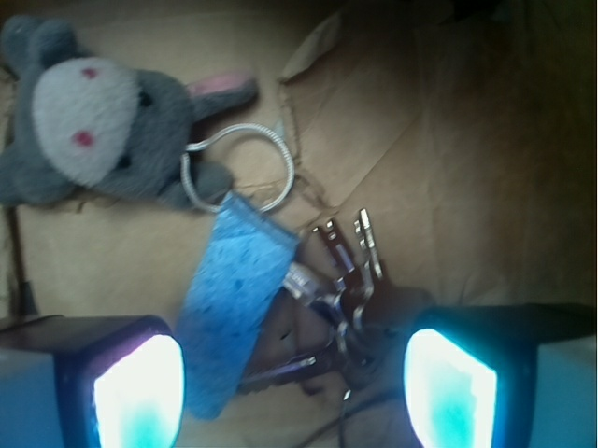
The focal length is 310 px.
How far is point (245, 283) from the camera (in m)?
0.095
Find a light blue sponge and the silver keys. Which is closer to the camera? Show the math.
Light blue sponge: at (234, 303), depth ~ 9.5 cm
Silver keys: at (344, 276), depth ~ 11.8 cm
Comparison: 9.5 < 11.8
Answer: light blue sponge
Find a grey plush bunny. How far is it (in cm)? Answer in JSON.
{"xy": [89, 121], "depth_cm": 7.1}
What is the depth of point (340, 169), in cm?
11.6
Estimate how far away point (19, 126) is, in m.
0.084
